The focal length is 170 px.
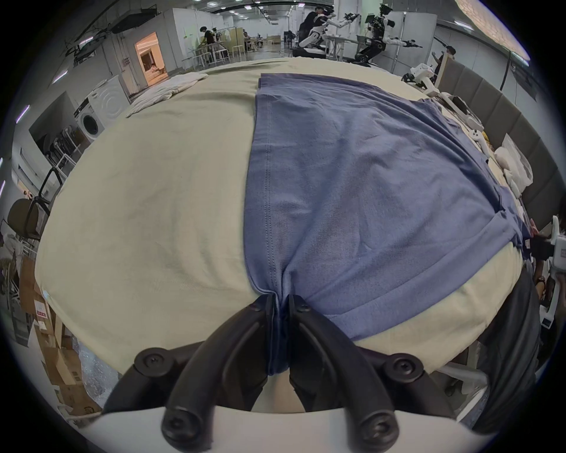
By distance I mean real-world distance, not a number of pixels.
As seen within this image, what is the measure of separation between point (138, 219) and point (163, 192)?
40 millimetres

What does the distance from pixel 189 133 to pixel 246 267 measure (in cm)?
21.3

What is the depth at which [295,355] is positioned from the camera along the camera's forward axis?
7.3 cm

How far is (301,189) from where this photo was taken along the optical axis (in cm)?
13.9

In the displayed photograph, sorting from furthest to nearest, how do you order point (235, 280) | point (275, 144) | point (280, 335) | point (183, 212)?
point (275, 144), point (183, 212), point (235, 280), point (280, 335)

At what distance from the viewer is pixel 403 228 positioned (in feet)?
0.390

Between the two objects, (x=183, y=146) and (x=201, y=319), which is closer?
(x=201, y=319)

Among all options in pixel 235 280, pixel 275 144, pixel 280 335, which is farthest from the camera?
pixel 275 144

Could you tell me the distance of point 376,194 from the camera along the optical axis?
135 millimetres

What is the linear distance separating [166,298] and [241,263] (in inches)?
2.61

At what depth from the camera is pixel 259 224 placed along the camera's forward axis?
123mm

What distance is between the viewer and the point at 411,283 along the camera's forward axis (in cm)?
10.1

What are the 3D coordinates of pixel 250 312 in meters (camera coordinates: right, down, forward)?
(-0.017, 0.045, 0.080)

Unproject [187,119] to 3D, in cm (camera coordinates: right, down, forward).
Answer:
(-16.6, -18.7, 21.8)

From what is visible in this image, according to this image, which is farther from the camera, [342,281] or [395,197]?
[395,197]

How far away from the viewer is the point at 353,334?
91 millimetres

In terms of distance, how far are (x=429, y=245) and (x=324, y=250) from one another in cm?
10.3

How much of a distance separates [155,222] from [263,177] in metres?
0.111

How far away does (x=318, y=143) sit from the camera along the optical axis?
163 mm

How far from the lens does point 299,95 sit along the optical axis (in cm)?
22.2

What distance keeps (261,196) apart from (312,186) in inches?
1.75

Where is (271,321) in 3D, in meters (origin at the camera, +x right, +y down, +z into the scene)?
(-0.007, 0.053, 0.084)

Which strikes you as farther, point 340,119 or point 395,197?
point 340,119
